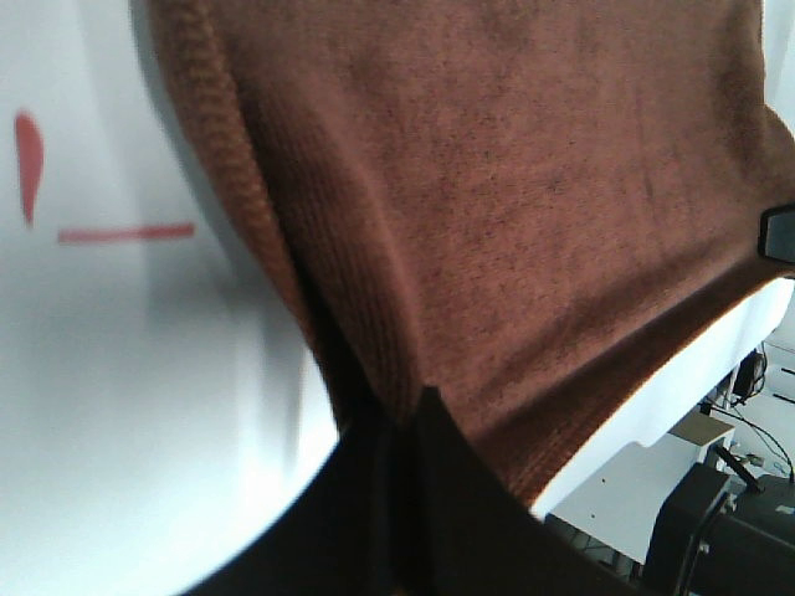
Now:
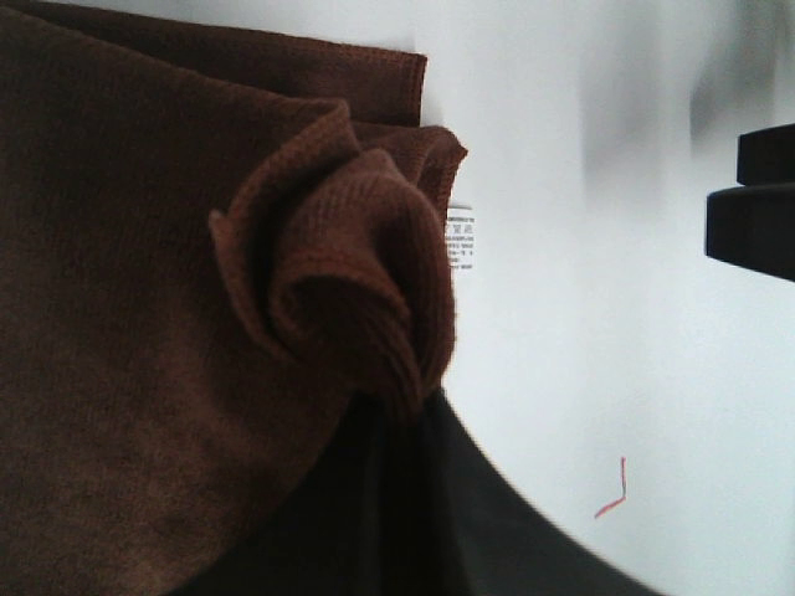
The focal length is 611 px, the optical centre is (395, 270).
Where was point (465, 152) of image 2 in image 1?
out of view
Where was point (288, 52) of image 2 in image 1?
out of view
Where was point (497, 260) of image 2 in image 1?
out of view
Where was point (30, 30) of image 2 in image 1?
out of view
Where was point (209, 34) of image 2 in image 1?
out of view
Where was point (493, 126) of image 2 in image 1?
out of view
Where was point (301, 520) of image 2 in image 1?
on the gripper
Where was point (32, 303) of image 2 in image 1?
out of view
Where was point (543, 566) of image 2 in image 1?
on the gripper
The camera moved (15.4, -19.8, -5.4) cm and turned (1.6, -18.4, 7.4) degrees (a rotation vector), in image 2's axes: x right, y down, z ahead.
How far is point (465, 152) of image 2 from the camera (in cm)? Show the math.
Same point in image 1: out of view, so can't triangulate
Depth by eye ≈ 21.1 cm
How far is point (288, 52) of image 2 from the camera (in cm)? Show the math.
Same point in image 1: out of view, so can't triangulate
Depth by eye ≈ 18.9 cm
